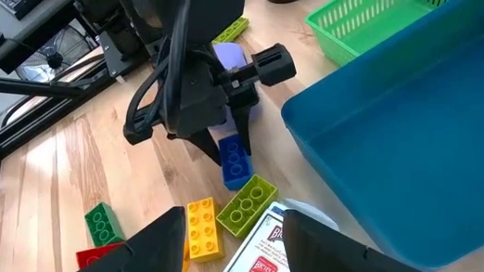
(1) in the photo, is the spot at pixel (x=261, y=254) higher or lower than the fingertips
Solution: Lower.
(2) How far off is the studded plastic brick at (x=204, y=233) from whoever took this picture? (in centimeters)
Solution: 31.4cm.
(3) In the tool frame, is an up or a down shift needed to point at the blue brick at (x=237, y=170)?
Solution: Down.
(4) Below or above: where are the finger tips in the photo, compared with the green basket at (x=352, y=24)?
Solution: Below.
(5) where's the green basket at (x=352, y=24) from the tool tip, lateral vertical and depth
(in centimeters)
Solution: 17.9cm to the right; 9.3cm up; 33.5cm forward.
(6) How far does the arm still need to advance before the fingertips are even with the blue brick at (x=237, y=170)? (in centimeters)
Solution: 22.5cm.
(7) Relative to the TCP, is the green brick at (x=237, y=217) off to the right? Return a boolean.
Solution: True
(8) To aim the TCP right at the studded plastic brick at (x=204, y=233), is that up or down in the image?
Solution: Down.
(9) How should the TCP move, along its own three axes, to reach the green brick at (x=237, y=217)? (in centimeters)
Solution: 2.2cm to the right; 10.4cm down; 18.2cm forward.
